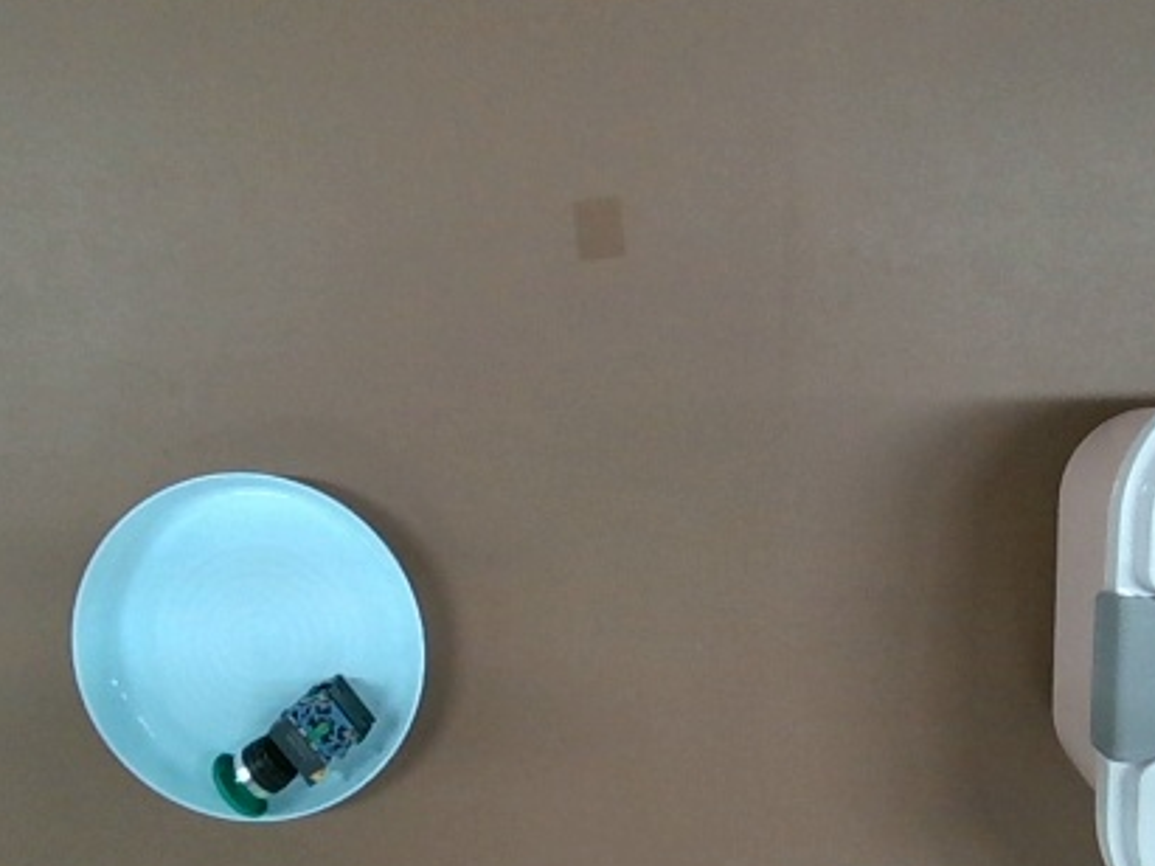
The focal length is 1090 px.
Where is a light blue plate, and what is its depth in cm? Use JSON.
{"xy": [240, 589], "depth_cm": 57.4}
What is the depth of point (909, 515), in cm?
55.6
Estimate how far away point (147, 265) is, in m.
0.557
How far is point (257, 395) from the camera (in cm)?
56.4
